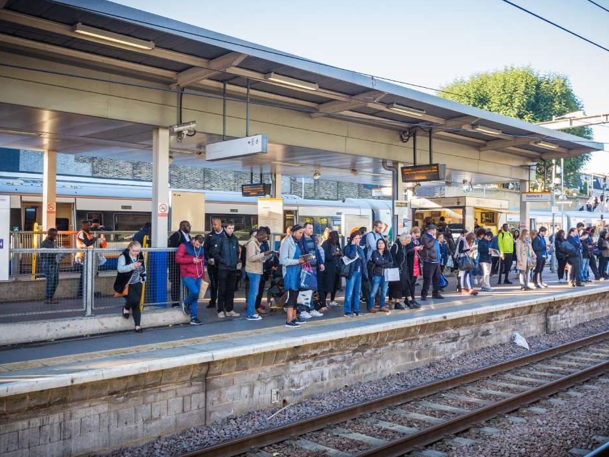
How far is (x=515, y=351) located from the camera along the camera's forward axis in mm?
11738

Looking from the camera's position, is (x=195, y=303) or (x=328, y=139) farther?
(x=328, y=139)

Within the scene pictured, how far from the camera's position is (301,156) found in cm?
1730

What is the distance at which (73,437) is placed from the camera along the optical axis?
645cm

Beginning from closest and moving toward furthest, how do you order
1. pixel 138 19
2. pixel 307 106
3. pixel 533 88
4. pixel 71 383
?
pixel 71 383
pixel 138 19
pixel 307 106
pixel 533 88

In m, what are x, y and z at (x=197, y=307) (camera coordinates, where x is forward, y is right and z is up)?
(11.75, -2.06, -1.54)

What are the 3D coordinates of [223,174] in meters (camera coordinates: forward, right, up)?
(40.26, -5.38, 3.59)

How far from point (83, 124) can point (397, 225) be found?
8418mm

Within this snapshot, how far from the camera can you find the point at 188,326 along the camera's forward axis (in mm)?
10090

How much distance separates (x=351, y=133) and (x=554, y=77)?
127ft

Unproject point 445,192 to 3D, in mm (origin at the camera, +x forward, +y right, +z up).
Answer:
(39375, 9465, 2425)

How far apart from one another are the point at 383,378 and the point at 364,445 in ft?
10.8

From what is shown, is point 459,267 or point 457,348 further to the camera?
point 459,267

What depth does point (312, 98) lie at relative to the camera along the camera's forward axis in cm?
1345

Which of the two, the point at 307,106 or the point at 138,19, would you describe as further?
the point at 307,106

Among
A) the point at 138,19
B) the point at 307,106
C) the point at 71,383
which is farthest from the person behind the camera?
the point at 307,106

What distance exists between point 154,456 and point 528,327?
9.25m

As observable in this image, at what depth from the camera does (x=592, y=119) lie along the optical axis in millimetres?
18823

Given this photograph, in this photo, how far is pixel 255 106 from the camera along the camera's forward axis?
13.4 metres

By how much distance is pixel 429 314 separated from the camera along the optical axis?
11119 mm

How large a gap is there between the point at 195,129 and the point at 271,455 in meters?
6.90

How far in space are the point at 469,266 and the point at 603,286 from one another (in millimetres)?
4777

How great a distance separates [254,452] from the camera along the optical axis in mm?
6542
